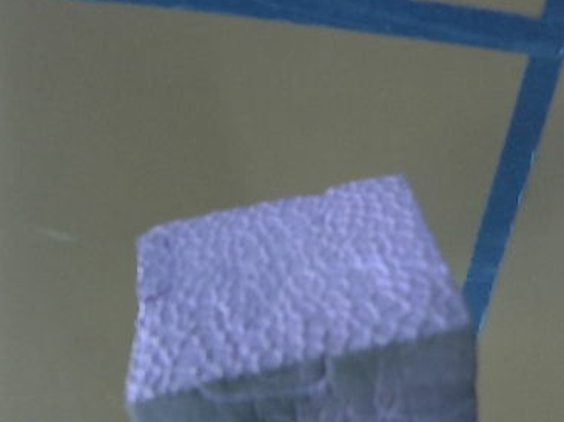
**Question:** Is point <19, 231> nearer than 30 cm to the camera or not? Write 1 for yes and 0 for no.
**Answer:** 1

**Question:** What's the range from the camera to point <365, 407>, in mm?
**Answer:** 110 mm from the camera.

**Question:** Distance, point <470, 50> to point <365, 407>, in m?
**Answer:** My estimate is 0.118 m.

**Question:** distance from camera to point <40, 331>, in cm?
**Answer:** Close to 22.8 cm.

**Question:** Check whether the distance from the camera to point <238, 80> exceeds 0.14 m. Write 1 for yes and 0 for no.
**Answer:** 1

